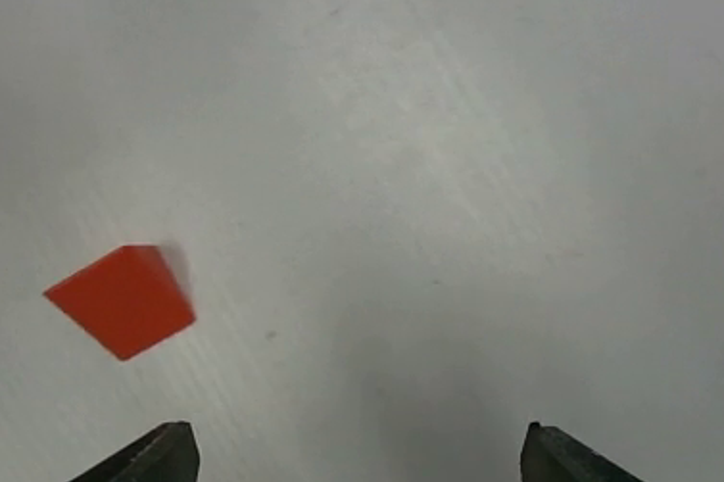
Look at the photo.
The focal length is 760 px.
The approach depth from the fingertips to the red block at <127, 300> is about 3.2 inches.
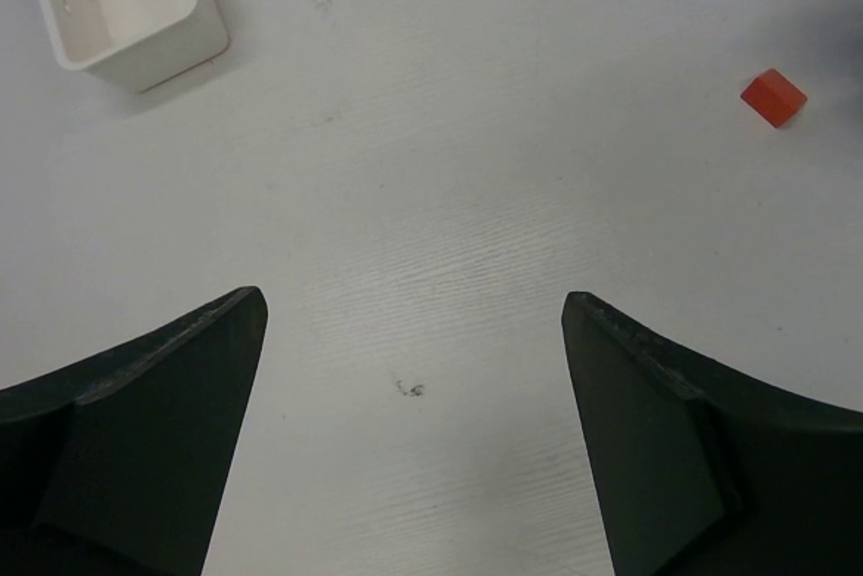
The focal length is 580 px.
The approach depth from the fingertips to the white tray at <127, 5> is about 12.5 inches.
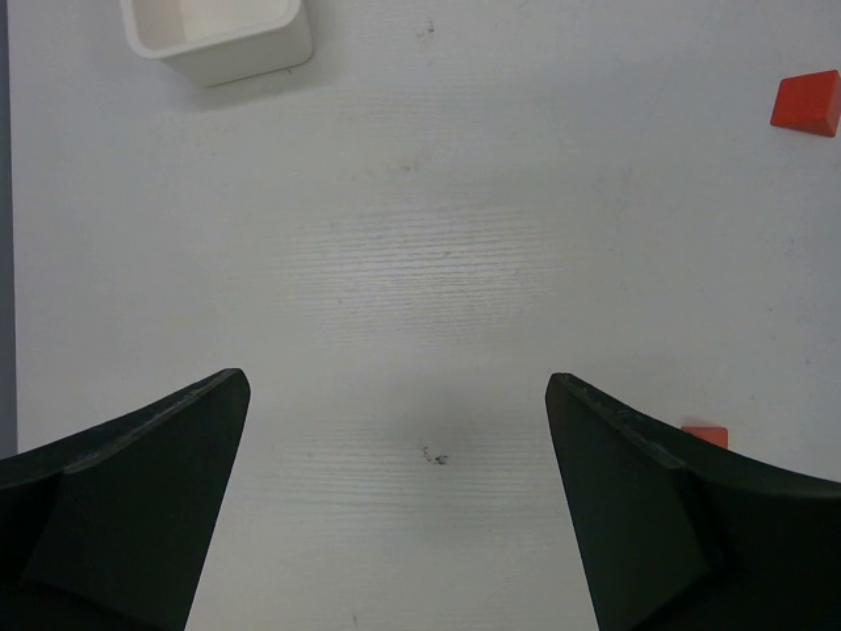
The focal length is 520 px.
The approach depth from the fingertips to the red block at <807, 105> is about 8.3 inches.
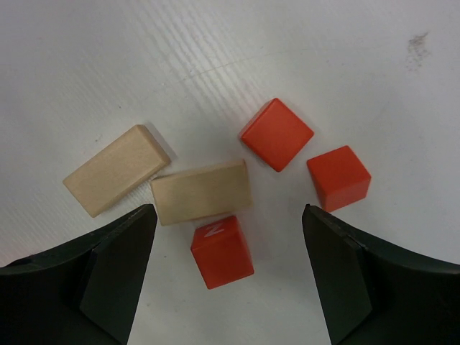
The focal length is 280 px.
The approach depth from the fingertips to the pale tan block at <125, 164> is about 1.2 inches.
